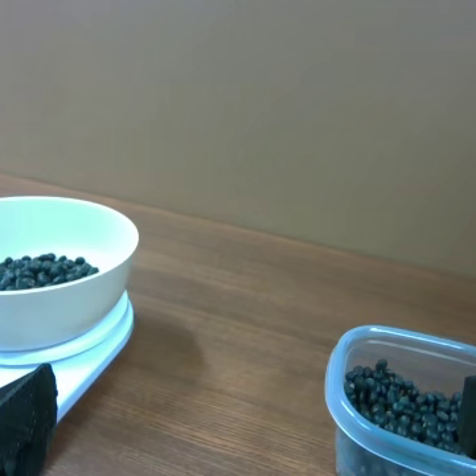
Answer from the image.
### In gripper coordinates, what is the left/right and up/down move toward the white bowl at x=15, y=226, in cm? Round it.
left 23 centimeters; down 8 centimeters

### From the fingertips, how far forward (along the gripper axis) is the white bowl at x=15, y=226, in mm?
283 millimeters

